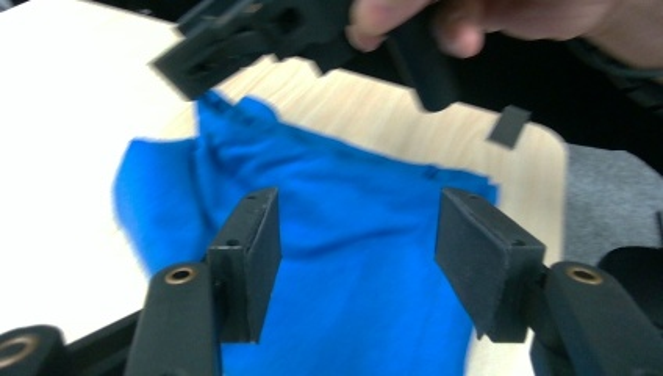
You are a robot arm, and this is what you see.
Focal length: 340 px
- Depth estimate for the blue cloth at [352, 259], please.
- 19.8 centimeters.
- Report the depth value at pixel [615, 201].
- 107.7 centimeters.
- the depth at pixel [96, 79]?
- 31.0 centimeters.
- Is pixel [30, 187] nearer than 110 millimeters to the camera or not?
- No.
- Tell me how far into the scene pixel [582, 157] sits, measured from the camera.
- 119.5 centimeters.
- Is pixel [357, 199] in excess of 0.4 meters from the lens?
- No.
